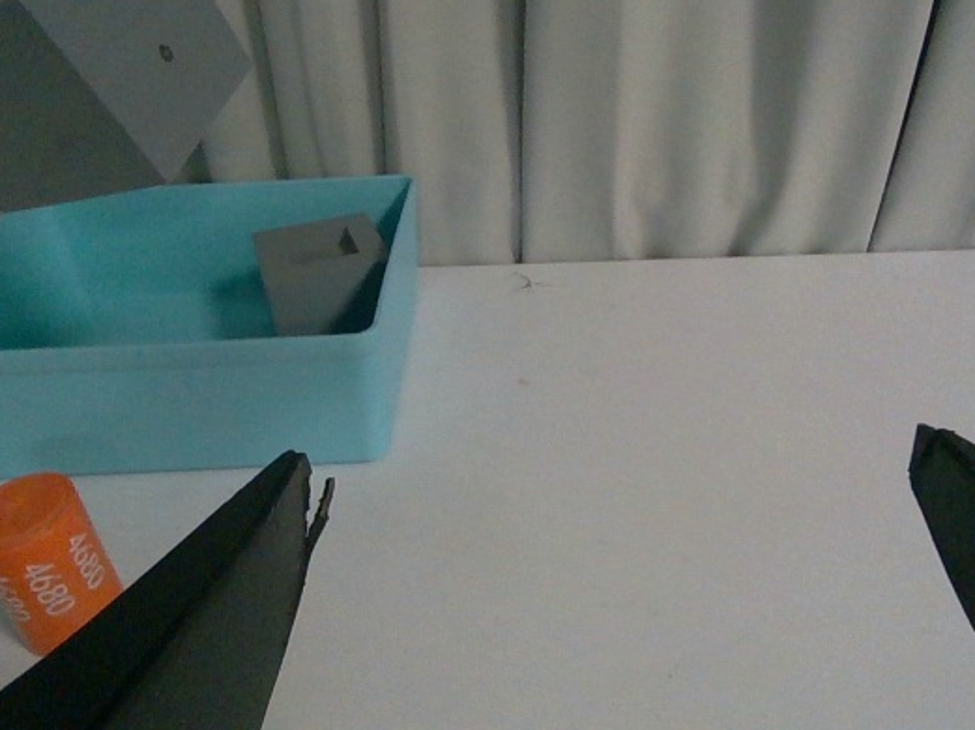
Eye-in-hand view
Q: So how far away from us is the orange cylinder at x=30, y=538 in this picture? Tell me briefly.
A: Close to 32.5 centimetres.
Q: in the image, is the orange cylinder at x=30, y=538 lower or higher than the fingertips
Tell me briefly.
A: The orange cylinder at x=30, y=538 is lower in the image.
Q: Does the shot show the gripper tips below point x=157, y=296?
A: Yes.
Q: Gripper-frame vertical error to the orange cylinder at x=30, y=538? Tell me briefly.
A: Moving 18.8 centimetres down aligns it.
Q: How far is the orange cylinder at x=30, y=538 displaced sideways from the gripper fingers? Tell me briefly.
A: Close to 22.4 centimetres to the left.
